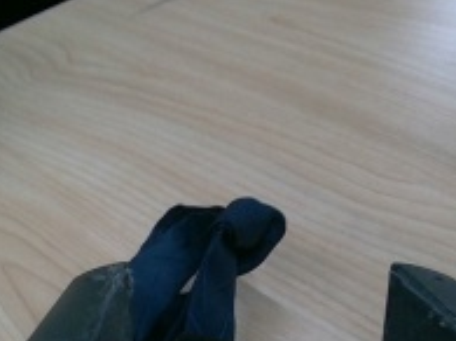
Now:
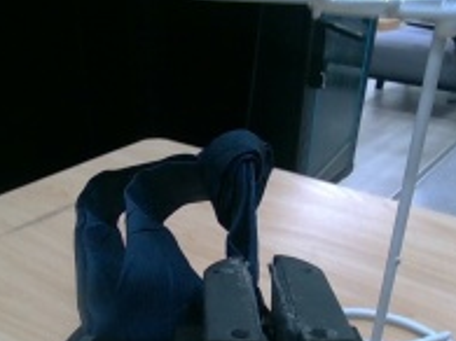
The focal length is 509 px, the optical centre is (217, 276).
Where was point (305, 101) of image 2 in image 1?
out of view
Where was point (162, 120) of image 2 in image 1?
out of view
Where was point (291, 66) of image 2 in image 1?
out of view
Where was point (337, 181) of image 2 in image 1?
out of view
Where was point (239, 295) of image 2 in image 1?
on the gripper
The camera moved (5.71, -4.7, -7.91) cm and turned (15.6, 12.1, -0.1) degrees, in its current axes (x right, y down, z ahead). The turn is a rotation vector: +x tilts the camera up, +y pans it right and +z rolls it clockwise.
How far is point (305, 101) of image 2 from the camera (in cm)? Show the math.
In image 1: out of view, so can't triangulate
Depth ≈ 147.6 cm
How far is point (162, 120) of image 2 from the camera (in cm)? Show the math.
In image 1: out of view, so can't triangulate
Depth ≈ 148.3 cm
